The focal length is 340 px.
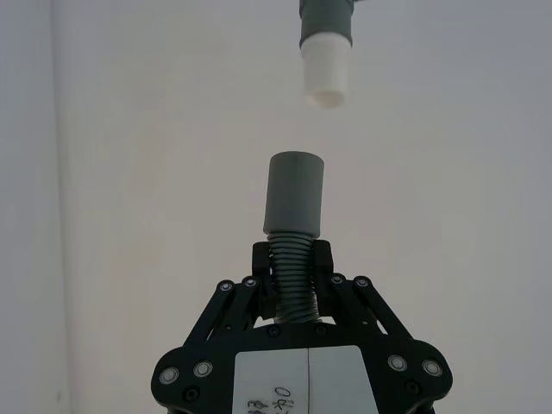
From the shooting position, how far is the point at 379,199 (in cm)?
47.3

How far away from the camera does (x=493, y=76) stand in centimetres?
45.5

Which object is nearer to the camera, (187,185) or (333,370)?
(333,370)

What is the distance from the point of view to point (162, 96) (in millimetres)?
464

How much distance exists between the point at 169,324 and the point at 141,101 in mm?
314

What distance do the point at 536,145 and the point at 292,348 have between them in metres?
0.512

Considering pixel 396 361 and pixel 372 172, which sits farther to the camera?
pixel 372 172

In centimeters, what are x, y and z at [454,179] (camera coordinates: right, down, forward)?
(25.0, -3.8, 46.6)

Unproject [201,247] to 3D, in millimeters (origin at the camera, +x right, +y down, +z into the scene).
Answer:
(-103, 56, 481)

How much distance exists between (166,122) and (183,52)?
0.098 meters

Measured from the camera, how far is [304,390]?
9.5cm

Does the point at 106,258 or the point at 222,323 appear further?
the point at 106,258

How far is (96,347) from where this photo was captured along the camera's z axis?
1.568 feet

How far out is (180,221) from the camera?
0.477 meters

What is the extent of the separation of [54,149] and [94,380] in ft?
1.081

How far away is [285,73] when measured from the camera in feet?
1.580

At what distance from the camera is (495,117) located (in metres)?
0.458

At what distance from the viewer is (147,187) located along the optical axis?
1.540 feet

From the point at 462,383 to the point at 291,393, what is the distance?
50.6cm

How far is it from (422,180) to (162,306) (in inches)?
15.88

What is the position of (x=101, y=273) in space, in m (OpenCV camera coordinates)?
(-0.241, 0.093, 0.472)
